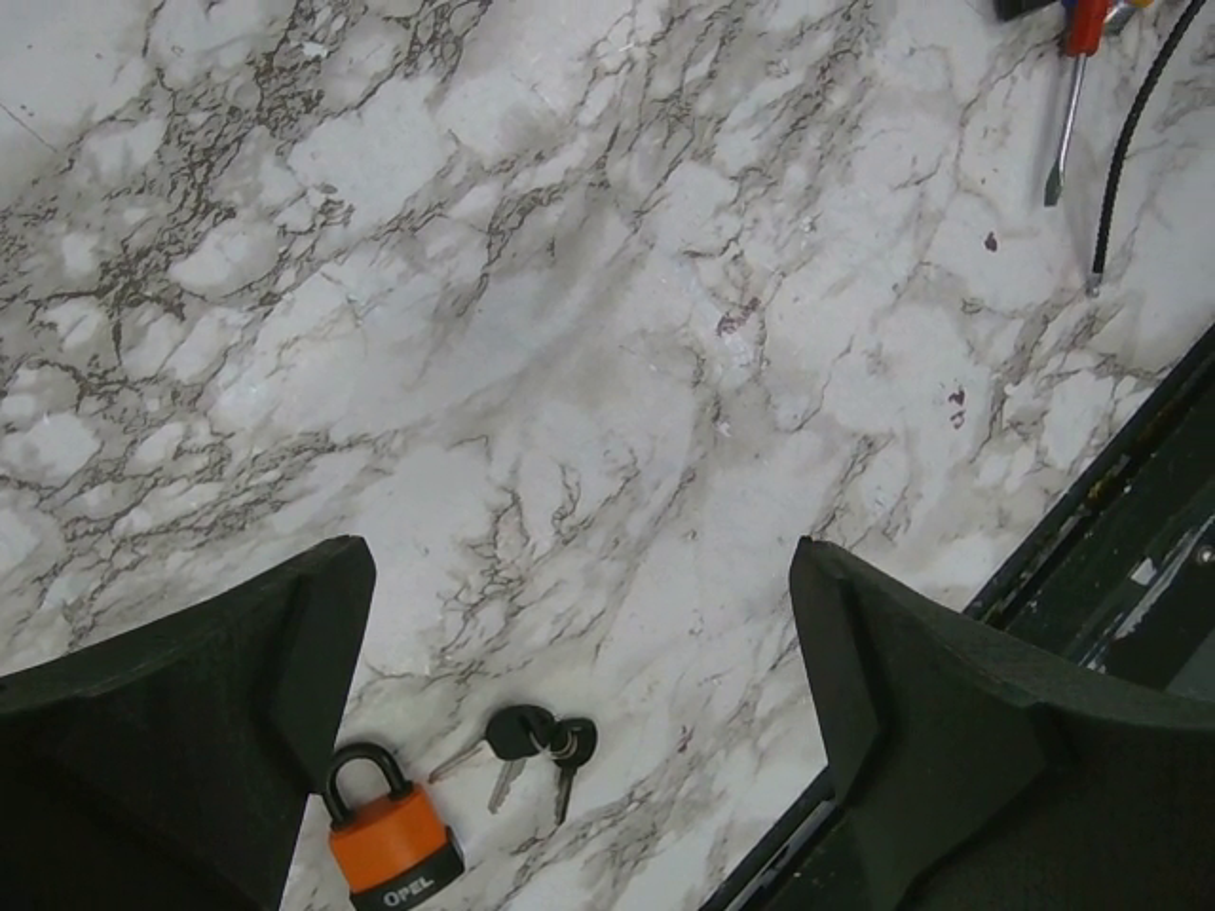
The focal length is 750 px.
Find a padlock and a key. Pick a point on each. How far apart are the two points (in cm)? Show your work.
Padlock: pixel (393, 849), depth ≈ 30.6 cm
Key: pixel (576, 739), depth ≈ 33.5 cm
Offset in the image plane ≈ 8.2 cm
Depth offset = 33.5 - 30.6 = 2.9 cm
Straight-line distance = sqrt(offset in the image plane^2 + depth offset^2) = sqrt(8.2^2 + 2.9^2) = 8.7 cm
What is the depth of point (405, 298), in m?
0.297
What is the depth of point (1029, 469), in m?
0.403
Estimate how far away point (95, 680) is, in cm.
7.8
